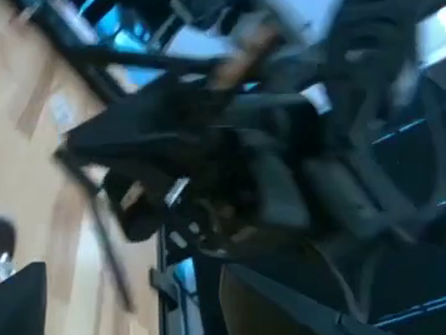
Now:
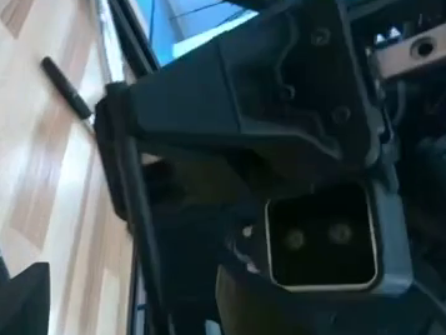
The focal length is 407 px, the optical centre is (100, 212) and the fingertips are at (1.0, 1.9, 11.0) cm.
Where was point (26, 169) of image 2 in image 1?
[48, 241]
